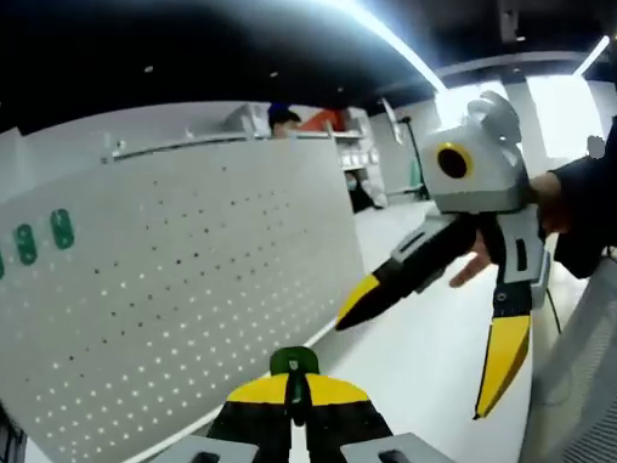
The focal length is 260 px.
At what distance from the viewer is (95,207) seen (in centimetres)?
21.4

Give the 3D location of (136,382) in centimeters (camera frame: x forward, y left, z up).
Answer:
(22.1, 20.8, -17.9)

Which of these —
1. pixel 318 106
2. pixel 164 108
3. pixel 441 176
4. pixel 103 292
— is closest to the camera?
pixel 441 176

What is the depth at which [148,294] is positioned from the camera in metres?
0.254

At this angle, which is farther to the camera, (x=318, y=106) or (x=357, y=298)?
(x=318, y=106)

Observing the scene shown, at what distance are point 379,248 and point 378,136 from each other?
16.724 ft

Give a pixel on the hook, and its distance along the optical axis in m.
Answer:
[294, 368], 0.107 m

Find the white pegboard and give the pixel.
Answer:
(154,310)

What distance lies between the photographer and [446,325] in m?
0.387

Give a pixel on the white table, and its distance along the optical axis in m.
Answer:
[423,359], 0.325 m

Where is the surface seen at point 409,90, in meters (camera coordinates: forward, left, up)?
(4.551, -2.150, 2.991)

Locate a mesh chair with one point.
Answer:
[598,419]

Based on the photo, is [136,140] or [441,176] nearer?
[441,176]

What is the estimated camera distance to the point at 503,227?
131mm

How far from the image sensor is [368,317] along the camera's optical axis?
192mm

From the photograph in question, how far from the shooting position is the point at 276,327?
0.393 metres

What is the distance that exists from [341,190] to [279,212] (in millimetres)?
190

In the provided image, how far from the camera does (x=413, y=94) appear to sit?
186.59 inches

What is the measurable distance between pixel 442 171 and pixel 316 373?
0.487 ft

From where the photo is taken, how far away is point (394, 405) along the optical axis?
0.257 metres

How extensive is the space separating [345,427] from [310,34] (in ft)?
10.404
